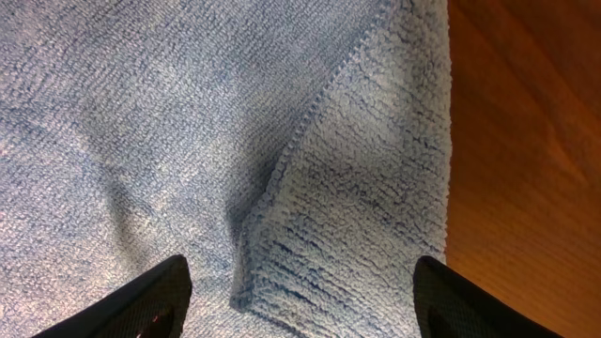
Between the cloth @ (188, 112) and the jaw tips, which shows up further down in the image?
the jaw tips
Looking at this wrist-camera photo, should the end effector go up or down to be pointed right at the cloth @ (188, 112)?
up
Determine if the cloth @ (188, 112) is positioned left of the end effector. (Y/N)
Y
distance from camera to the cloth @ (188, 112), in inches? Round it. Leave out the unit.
5
